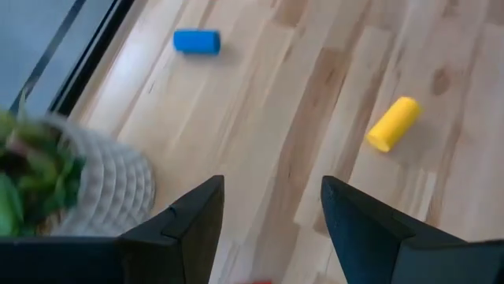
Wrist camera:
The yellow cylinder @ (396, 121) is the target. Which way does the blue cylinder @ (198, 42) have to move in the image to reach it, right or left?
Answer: right
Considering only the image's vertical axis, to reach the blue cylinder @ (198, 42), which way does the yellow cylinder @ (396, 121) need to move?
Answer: up
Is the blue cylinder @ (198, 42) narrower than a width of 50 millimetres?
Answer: yes
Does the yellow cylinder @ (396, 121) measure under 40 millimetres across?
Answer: yes
